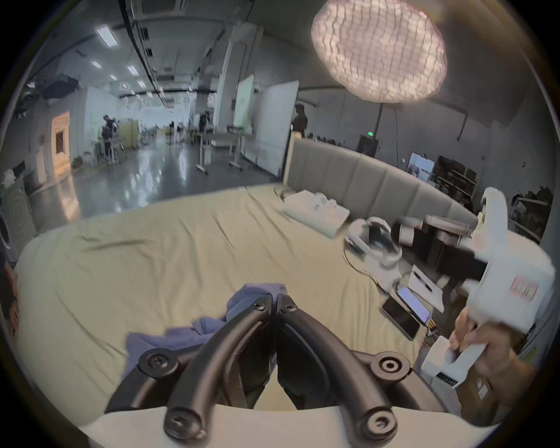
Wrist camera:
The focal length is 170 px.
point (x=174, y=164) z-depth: 3.09 meters
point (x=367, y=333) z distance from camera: 0.33 meters
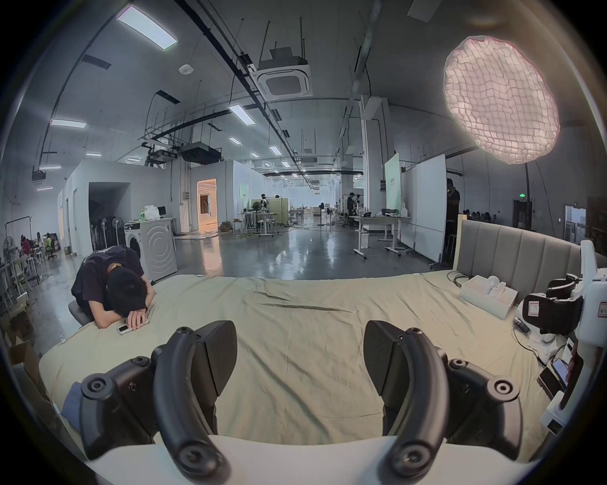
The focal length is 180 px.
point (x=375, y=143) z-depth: 5.30 meters
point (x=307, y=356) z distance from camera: 0.44 meters
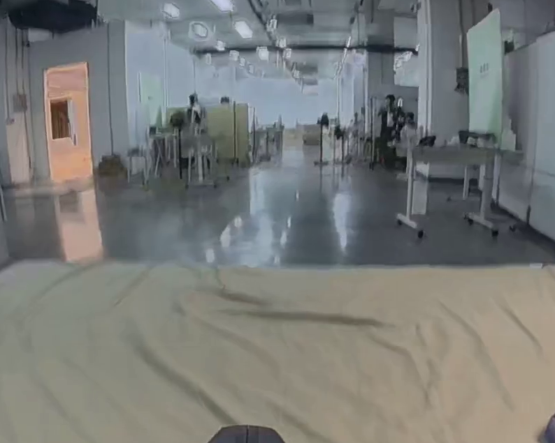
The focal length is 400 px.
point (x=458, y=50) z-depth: 5.40 meters
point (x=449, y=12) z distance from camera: 5.29 meters
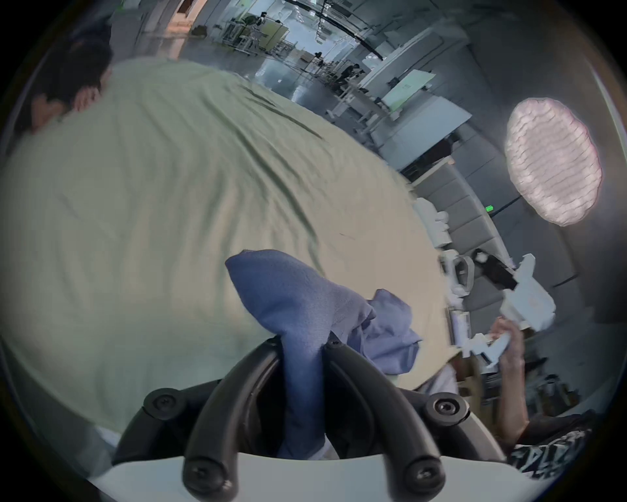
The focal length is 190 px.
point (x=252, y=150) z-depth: 0.37 meters
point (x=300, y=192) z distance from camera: 0.39 meters
